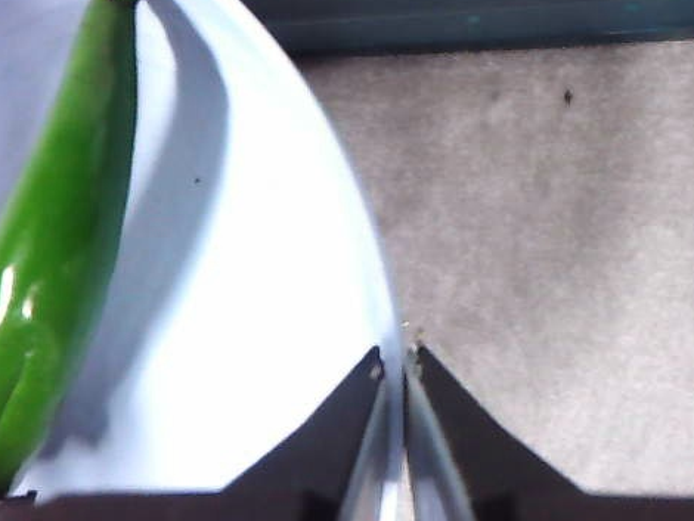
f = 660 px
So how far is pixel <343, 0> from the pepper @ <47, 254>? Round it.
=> 14 centimetres.
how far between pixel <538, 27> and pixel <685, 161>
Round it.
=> 6 centimetres.
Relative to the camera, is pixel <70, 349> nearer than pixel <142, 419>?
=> Yes.
